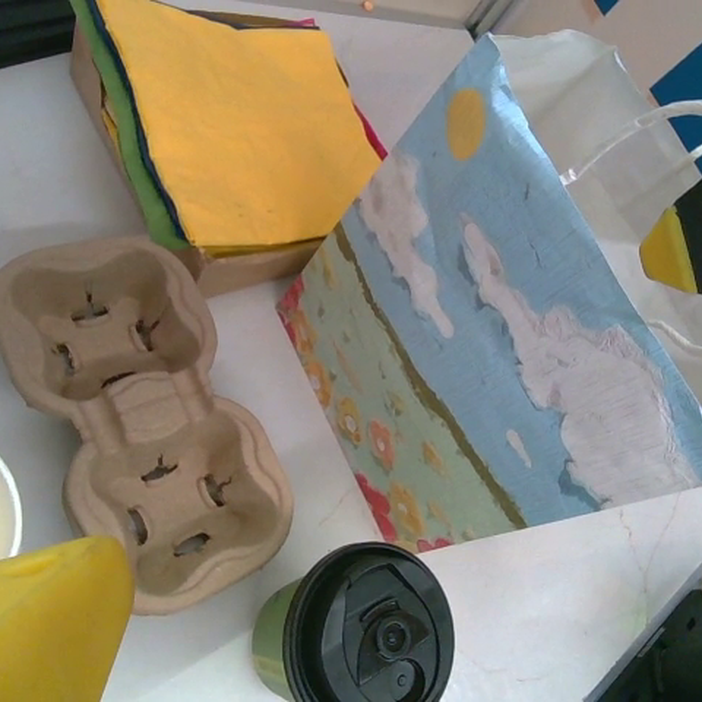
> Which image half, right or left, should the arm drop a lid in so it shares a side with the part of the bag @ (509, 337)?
right
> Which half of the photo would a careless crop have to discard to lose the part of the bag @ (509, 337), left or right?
right
